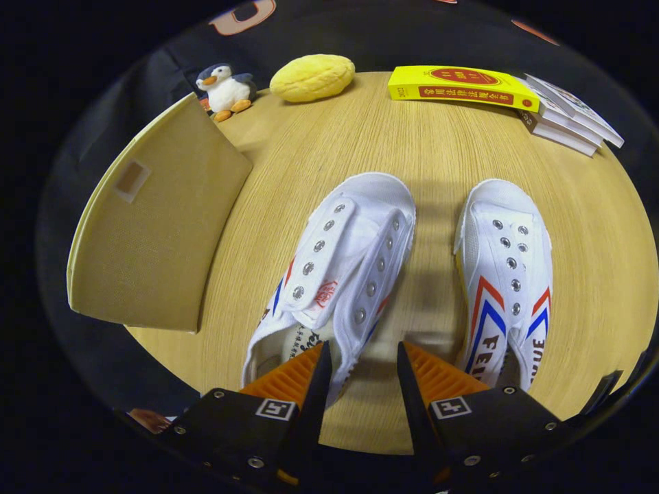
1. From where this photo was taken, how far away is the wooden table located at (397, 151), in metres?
approximately 0.238 m
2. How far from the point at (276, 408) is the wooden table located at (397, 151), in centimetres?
approximately 28.5 cm
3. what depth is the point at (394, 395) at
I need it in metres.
approximately 0.144 m
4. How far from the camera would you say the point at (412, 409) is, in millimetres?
approximately 69 mm
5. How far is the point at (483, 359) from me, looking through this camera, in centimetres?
approximately 9.4 cm
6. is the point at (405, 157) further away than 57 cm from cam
no
